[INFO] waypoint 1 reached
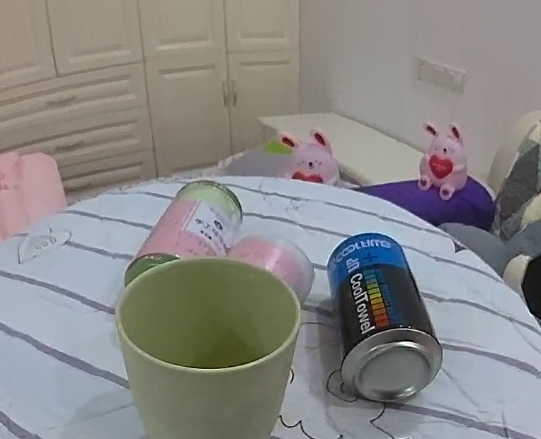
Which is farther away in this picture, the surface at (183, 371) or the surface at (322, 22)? surface at (322, 22)
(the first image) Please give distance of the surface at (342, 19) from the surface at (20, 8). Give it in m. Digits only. 1.390
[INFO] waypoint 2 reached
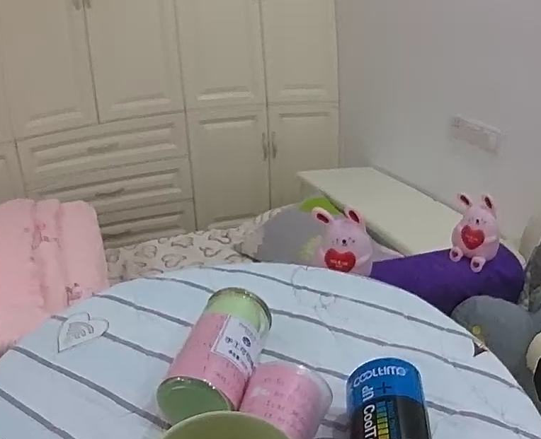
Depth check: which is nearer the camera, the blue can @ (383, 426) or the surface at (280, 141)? blue can @ (383, 426)
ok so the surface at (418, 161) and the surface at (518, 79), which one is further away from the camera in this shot surface at (418, 161)
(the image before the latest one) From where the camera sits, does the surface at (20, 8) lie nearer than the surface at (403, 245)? no
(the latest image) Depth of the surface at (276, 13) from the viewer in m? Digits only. 1.991
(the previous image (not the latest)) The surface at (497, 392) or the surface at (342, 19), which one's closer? surface at (497, 392)
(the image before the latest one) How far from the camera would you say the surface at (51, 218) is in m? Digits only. 0.479
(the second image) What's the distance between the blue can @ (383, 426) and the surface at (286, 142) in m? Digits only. 2.052
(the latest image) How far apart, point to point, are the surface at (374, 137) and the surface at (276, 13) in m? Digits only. 0.757
